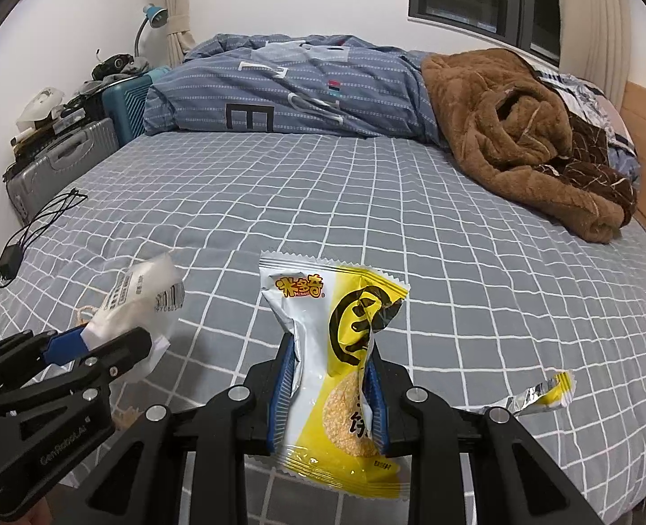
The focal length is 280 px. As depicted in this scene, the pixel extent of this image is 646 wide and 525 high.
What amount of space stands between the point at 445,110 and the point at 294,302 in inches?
27.65

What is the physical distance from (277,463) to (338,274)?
0.085 metres

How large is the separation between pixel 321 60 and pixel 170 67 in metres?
0.753

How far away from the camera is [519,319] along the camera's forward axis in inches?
9.85

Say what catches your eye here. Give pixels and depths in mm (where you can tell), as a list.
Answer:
- grey checked sheet (369, 206): 414 mm
- bag (140, 292): 131 mm
- blue duvet (288, 90): 665 mm
- torn wrapper strip (544, 392)
- brown blanket (526, 130): 471 mm

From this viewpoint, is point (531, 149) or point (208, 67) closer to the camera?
point (531, 149)

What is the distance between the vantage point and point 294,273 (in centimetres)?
12.4

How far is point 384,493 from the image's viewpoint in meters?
0.071

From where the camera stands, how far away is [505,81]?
1.700 feet

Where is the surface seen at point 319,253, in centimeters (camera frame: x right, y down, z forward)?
(-0.4, -1.0, 32.3)

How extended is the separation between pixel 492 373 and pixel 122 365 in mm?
281

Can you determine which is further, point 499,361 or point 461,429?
point 499,361

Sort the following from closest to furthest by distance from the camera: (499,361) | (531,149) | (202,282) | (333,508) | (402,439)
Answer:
(402,439) < (333,508) < (499,361) < (202,282) < (531,149)

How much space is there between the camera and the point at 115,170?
0.575 m

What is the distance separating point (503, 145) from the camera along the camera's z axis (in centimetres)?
49.3

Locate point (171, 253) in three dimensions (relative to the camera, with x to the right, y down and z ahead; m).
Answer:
(-0.195, -0.013, 0.318)

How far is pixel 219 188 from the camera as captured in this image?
454mm

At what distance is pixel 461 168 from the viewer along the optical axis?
572mm
